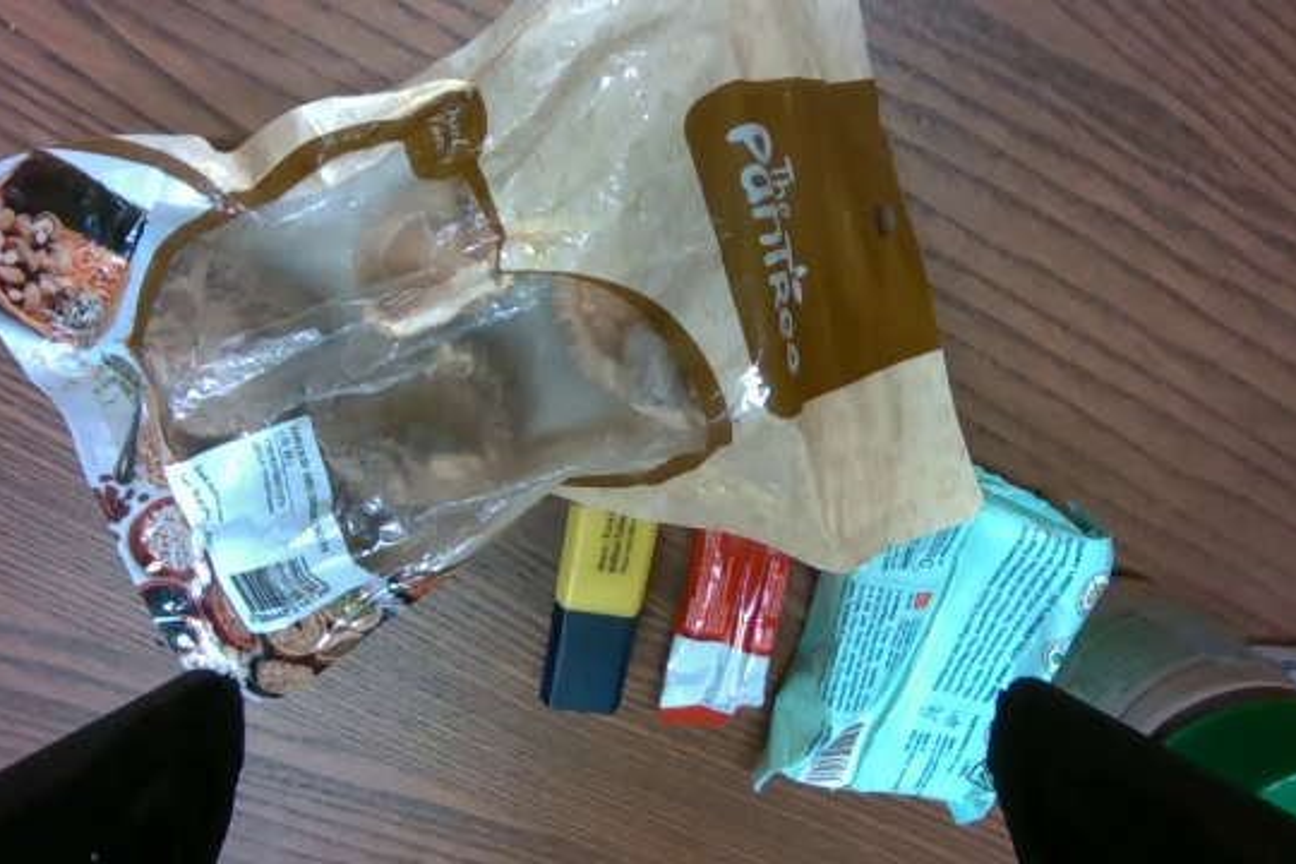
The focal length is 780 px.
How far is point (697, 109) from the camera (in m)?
0.162
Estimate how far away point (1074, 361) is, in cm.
21.9
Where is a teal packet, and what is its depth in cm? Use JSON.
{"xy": [944, 649], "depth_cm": 21.7}
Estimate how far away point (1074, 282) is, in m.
0.212
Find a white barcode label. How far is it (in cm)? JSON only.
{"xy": [284, 522], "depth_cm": 18.4}
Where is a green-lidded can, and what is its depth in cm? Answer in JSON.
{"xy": [1239, 706], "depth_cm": 18.2}
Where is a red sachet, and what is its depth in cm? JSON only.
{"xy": [718, 627], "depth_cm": 22.7}
